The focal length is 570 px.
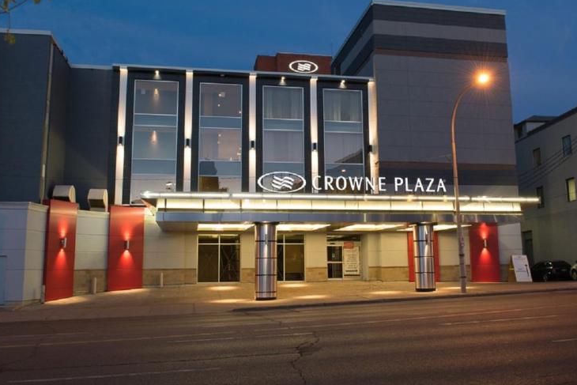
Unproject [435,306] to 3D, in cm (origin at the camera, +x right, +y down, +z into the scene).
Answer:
(554, 426, 2133)

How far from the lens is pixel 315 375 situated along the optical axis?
9.36 metres

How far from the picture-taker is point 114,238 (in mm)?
34347

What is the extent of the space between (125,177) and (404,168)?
18.6m

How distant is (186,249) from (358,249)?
12367mm

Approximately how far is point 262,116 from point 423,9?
14520mm

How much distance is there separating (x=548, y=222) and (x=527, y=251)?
532 cm

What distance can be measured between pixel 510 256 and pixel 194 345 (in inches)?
1264

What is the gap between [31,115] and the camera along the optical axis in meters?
31.1

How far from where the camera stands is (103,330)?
1718 centimetres

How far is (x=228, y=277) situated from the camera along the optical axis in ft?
127

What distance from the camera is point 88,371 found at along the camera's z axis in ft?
33.6

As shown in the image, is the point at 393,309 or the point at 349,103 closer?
the point at 393,309

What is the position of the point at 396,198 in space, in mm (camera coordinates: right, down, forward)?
(5795, 333, 30394)

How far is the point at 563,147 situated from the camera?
1813 inches

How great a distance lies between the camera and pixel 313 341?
13.0 meters

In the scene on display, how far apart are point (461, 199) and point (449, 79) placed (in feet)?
43.0

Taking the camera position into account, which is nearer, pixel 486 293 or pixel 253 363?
pixel 253 363

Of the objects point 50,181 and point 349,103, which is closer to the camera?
point 50,181

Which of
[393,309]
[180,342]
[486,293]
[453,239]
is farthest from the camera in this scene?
[453,239]

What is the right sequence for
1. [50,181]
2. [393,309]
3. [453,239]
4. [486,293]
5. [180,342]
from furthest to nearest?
[453,239] → [50,181] → [486,293] → [393,309] → [180,342]

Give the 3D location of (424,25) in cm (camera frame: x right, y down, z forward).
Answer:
(999, -1222, 4103)

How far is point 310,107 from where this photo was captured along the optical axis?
39489 mm
